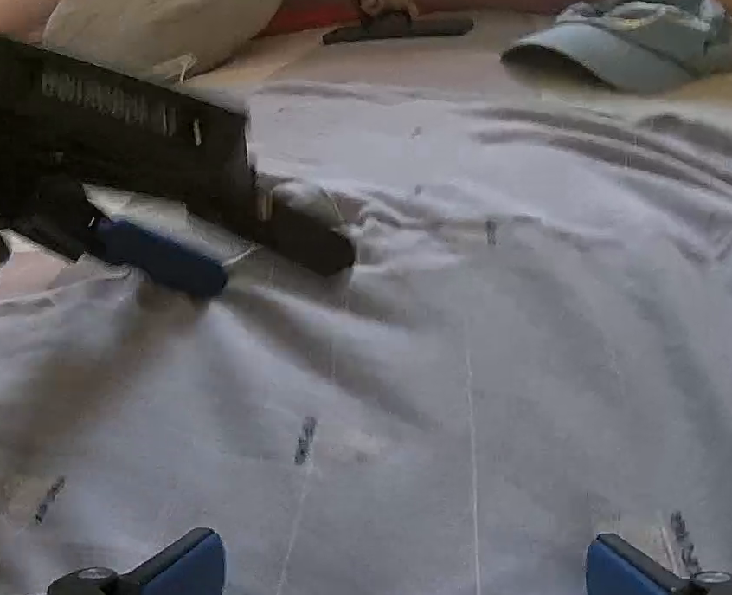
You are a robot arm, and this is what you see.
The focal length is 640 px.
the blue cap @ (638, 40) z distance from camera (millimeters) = 487
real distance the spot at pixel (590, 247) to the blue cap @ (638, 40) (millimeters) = 343
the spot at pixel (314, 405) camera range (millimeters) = 200
